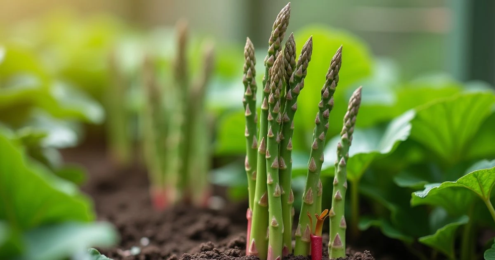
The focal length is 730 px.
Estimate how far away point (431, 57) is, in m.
1.496
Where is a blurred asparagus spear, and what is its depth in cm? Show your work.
Location: (118, 114)
Edges: (114, 51), (121, 165)
Apparent span = √((121 - 114)² + (165 - 51)²) = 114 px
True span ≈ 19.4 cm
Depth = focal length · true span / apparent span = 730 · 19.4 / 114 = 124.2 cm
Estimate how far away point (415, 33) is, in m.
1.517
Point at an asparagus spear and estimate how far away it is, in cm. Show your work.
Location: (287, 138)
Edges: (284, 254), (309, 37)
Apparent span = √((309 - 284)² + (254 - 37)²) = 218 px
True span ≈ 19.2 cm
Depth = focal length · true span / apparent span = 730 · 19.2 / 218 = 64.3 cm
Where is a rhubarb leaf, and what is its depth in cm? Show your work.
Location: (368, 146)
Edges: (321, 171), (413, 115)
Apparent span = √((413 - 321)² + (171 - 115)²) = 108 px
True span ≈ 11.3 cm
Depth = focal length · true span / apparent span = 730 · 11.3 / 108 = 76.4 cm
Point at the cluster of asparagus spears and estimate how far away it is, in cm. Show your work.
Location: (176, 129)
Edges: (175, 202), (181, 21)
Apparent span = √((181 - 175)² + (202 - 21)²) = 181 px
True span ≈ 23.9 cm
Depth = focal length · true span / apparent span = 730 · 23.9 / 181 = 96.4 cm
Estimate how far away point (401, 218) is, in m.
0.772
